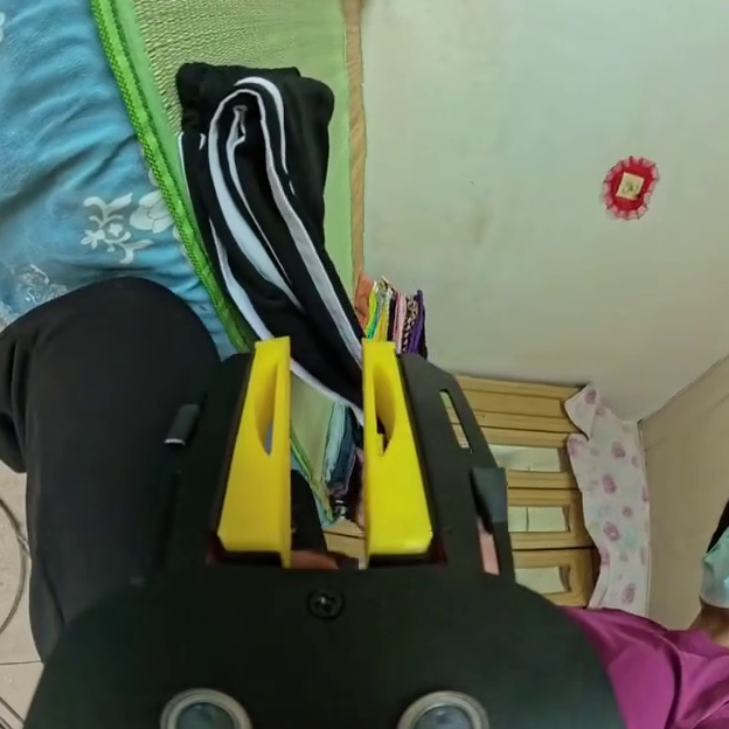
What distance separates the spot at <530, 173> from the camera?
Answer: 169 centimeters
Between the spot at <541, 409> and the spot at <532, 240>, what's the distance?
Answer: 194 centimeters
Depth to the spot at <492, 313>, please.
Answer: 273 centimeters
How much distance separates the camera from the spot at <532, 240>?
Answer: 208 centimeters
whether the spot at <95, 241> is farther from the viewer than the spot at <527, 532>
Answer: no
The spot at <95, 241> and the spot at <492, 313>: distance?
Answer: 282 centimeters
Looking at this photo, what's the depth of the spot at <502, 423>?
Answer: 326 centimeters
